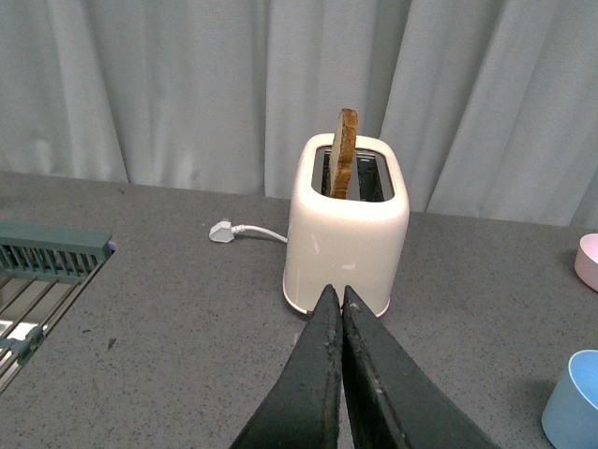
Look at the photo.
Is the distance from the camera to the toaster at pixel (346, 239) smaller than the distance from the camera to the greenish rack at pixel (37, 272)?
yep
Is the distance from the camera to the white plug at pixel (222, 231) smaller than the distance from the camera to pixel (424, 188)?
yep
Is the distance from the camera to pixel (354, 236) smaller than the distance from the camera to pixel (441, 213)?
yep
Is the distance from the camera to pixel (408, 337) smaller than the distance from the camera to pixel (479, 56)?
yep
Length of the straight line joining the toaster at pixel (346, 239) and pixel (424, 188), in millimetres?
357mm
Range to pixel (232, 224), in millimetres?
636mm
